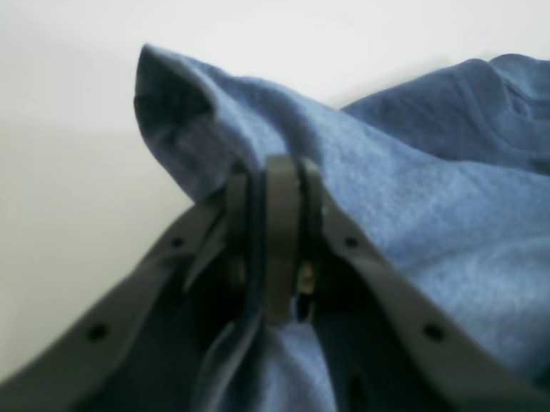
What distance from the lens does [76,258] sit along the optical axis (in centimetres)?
20.5

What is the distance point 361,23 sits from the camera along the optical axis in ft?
0.775

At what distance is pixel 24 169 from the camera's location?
0.201 m

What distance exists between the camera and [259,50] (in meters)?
0.225

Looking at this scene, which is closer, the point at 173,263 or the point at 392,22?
the point at 173,263

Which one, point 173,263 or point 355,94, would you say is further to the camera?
point 355,94

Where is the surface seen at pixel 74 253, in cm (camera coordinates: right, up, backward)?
(-10.7, -2.6, -20.5)

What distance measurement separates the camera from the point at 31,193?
201 millimetres

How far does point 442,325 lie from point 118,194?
185 mm

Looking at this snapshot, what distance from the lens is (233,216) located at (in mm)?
96

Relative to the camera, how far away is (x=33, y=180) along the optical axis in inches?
7.94

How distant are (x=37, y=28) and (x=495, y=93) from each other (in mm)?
259

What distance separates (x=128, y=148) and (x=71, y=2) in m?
0.084

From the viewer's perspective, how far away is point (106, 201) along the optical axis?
208 millimetres

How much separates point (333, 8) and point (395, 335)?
22.1 centimetres

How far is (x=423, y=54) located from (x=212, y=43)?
0.130 metres

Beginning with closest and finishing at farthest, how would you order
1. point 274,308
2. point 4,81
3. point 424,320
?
point 424,320, point 274,308, point 4,81

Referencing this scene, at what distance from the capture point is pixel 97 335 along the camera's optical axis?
6.2 cm

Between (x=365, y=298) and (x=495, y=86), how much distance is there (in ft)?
0.695

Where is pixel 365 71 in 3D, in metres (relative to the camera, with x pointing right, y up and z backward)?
(0.055, 0.082, -0.235)

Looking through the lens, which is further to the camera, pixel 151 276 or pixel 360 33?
pixel 360 33

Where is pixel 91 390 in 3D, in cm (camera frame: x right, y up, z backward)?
(-2.5, -2.5, -5.1)

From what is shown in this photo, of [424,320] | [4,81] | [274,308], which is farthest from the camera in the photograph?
[4,81]
